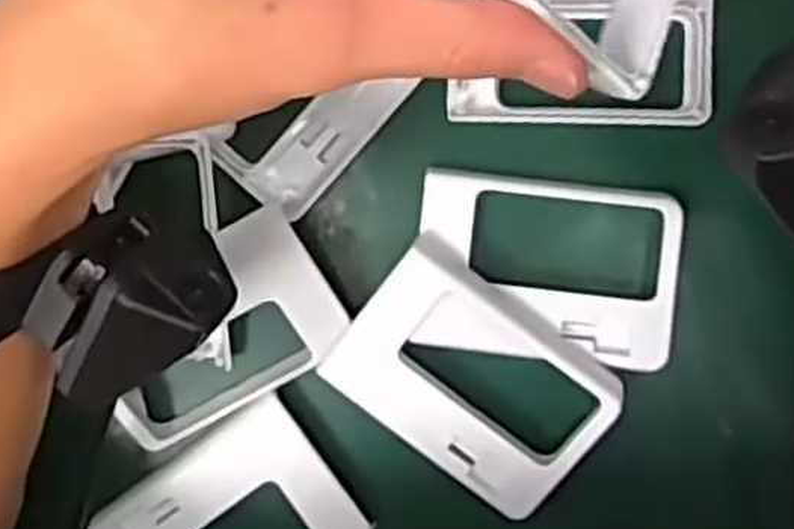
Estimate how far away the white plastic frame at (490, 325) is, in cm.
37.3
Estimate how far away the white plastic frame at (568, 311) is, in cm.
37.1
